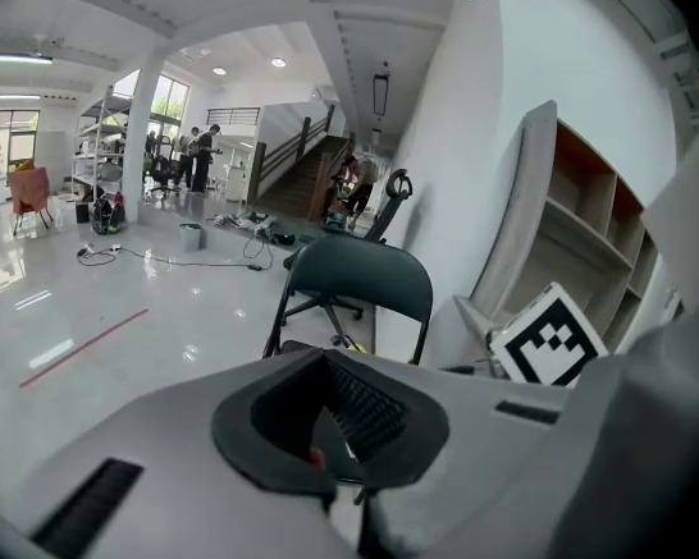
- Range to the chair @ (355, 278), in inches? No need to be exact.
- It's roughly 22 in from the lens.
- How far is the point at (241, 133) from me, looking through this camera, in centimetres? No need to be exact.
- The camera is 303 cm from the point at (241, 133).
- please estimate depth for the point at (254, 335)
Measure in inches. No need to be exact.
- Its depth is about 44 in.
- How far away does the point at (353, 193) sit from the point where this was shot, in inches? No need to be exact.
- Roughly 145 in from the viewpoint.
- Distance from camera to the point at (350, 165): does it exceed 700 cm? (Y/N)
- N.
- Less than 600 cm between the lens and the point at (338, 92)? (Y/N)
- Y.
